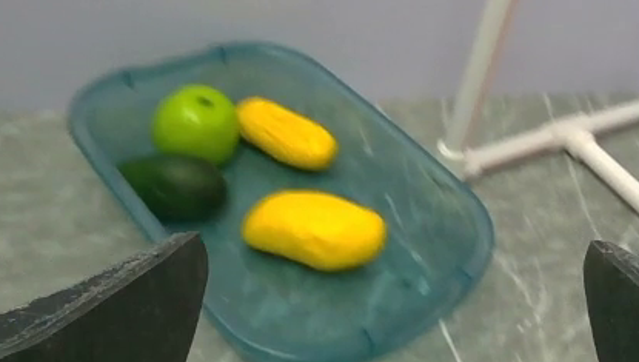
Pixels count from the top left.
What depth would a depth sensor at the camera report for the tray at [393, 254]? Report lengths in cm. Digits only. Not visible? Then just say "not visible".
62.3
Distance from camera to pixel [174, 267]: does it exceed 7.7 cm?
Yes
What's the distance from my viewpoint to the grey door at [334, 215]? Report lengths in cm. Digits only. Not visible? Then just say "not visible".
not visible
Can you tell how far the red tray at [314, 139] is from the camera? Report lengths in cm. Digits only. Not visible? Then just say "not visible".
not visible
